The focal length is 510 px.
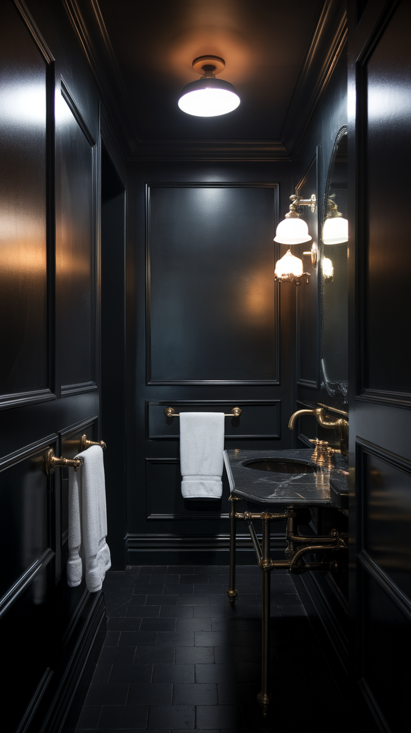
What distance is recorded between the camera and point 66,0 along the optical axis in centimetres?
168

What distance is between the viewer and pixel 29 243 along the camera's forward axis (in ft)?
4.33

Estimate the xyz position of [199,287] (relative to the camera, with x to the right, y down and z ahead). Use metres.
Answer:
(-0.04, -0.48, 3.12)

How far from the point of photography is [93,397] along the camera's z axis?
7.02ft

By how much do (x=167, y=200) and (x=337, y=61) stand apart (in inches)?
53.1

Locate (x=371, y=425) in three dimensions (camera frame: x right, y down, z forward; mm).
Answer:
(397, 141, 1223)

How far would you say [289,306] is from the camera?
315 cm

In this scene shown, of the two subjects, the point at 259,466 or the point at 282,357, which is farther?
the point at 282,357

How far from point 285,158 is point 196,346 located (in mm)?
1266

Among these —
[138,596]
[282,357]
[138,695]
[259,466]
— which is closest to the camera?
[138,695]

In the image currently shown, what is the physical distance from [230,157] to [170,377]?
1391 millimetres

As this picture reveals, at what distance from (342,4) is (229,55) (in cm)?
53

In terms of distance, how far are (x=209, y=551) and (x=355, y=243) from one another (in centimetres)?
231

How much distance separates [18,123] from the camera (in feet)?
4.03

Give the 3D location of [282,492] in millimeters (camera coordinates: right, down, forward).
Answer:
(257, 421, 1704)

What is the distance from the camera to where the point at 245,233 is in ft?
10.3

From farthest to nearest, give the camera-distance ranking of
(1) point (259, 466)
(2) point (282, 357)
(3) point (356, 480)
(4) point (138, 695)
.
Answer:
(2) point (282, 357) > (1) point (259, 466) > (4) point (138, 695) > (3) point (356, 480)

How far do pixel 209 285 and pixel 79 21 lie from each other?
1574 mm

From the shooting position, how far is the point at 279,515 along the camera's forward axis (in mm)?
1790

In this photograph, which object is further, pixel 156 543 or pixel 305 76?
pixel 156 543

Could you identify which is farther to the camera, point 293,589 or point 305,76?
point 293,589

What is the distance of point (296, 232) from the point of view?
2.32m

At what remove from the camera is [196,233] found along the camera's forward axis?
123 inches
